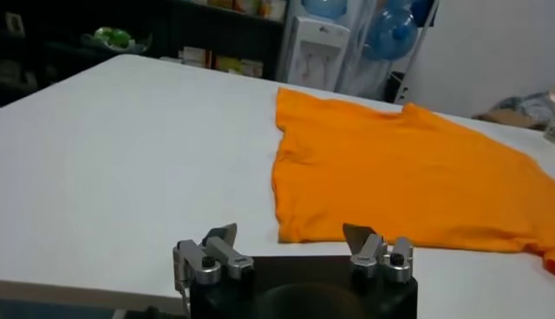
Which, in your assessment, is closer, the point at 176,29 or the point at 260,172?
the point at 260,172

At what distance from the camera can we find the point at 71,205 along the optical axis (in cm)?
26.6

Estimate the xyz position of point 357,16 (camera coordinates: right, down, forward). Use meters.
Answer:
(0.494, -0.915, 1.757)

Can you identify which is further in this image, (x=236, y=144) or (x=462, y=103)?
(x=462, y=103)

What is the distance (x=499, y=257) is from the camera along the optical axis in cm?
31.7

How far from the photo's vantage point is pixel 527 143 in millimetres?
696

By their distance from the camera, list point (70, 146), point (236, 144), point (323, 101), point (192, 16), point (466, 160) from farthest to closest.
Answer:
point (192, 16) → point (323, 101) → point (466, 160) → point (236, 144) → point (70, 146)

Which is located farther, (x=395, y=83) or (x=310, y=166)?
(x=395, y=83)

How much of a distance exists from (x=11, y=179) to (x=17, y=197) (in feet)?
0.104

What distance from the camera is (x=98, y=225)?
0.252m

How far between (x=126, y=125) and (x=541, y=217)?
607 millimetres

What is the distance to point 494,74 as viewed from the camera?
2.070 meters

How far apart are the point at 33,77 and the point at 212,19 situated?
1246 millimetres

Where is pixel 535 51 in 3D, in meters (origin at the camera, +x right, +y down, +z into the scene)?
(1.818, -0.793, 2.004)

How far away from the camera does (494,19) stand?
1897mm

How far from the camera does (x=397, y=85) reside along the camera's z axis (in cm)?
188.1

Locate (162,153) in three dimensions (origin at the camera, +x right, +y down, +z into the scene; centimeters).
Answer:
(-14.8, -1.3, 36.6)

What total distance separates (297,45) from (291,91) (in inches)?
41.96

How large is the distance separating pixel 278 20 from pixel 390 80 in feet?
2.916

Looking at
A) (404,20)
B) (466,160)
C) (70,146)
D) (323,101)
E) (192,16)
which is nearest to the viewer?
(70,146)

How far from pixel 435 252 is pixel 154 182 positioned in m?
0.315

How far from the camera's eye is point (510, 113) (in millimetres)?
2059

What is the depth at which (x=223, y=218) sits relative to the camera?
29.1 cm
